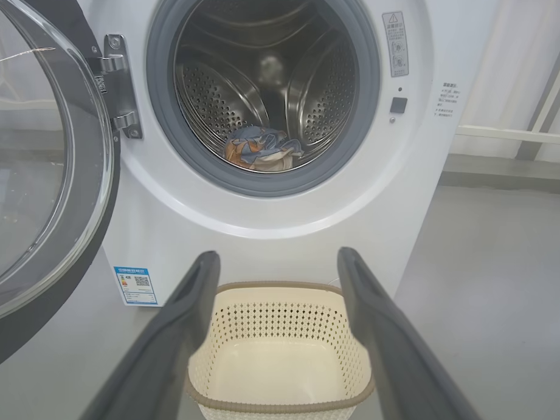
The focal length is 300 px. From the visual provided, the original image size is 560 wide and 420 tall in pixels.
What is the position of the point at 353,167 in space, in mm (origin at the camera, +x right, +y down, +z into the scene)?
(120, -68, 476)

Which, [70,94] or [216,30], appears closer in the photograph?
[70,94]

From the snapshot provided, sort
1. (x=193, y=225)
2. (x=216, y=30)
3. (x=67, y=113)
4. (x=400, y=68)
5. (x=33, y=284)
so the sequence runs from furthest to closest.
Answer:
(x=216, y=30) > (x=193, y=225) > (x=400, y=68) > (x=67, y=113) > (x=33, y=284)

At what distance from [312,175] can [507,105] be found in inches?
53.12

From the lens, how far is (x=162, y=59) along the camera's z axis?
384mm

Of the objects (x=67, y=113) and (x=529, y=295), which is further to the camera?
(x=529, y=295)

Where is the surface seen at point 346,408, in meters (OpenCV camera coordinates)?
(0.085, 0.254, 0.373)

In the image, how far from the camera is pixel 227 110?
2.379 feet

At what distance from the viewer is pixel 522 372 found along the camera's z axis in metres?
0.55

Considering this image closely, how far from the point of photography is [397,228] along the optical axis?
517 mm

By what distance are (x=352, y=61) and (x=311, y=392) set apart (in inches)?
21.16

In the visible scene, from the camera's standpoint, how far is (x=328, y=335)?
579 millimetres

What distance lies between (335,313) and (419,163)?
310 millimetres

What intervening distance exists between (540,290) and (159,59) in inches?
39.84

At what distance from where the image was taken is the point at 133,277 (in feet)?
1.91

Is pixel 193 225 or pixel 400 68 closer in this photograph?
pixel 400 68

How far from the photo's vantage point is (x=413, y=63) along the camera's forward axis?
1.276 ft

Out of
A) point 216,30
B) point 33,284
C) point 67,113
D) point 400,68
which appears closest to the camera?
point 33,284

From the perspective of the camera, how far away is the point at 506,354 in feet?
1.91

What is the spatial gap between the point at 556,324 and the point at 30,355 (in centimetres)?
112.1

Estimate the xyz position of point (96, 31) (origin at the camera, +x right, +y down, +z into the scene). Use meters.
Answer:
(-0.226, -0.220, 0.357)

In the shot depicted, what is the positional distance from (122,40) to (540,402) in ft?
2.89

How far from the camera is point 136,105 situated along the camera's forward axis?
0.41 metres
